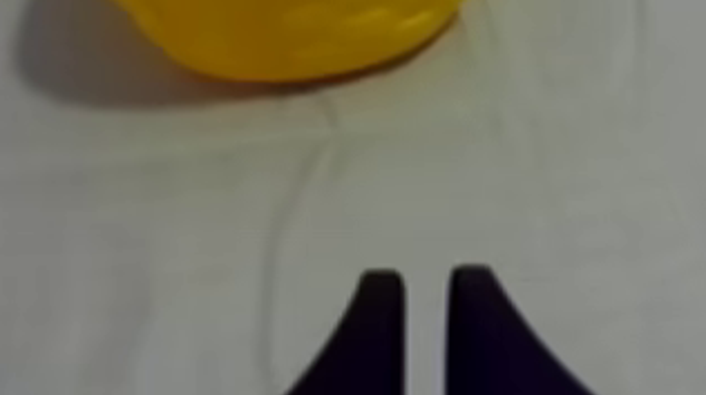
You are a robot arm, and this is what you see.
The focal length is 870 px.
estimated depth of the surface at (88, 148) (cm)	37
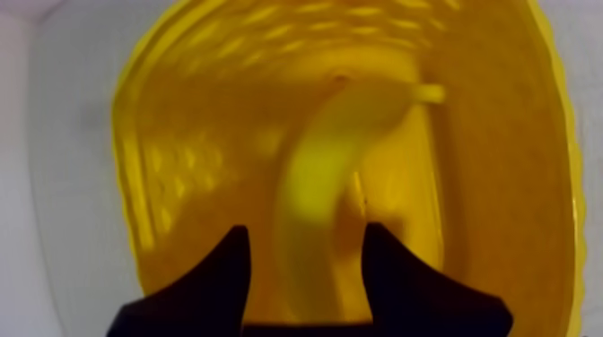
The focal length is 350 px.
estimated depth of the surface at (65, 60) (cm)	31
